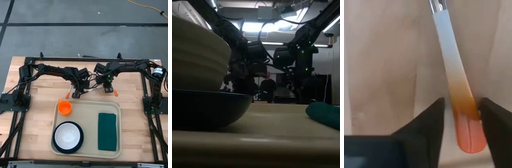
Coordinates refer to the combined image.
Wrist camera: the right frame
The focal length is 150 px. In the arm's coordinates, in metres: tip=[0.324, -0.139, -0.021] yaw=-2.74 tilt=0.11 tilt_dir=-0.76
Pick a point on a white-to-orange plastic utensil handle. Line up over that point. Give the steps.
White-to-orange plastic utensil handle: pixel (453, 79)
Spot straight below the gripper: (460, 108)
Gap right in the image ≈ -0.005 m
Gap up in the image ≈ 0.026 m
Image right, in the arm's axes = (cos(yaw), sin(yaw)) = (cos(-2.74), sin(-2.74)) = (-0.920, -0.391)
Image up, in the arm's axes = (-sin(yaw), cos(yaw)) = (0.391, -0.920)
Move = gap right × image right + gap up × image up = -0.005 × (-0.920, -0.391) + 0.026 × (0.391, -0.920) = (0.015, -0.022) m
New position = tip + move = (0.324, -0.139) + (0.015, -0.022) = (0.339, -0.161) m
Length of the move = √(0.015² + (-0.022)²) = 0.027 m
Lined up before the move (within 0.02 m)? 0.027 ≥ 0.02, so no
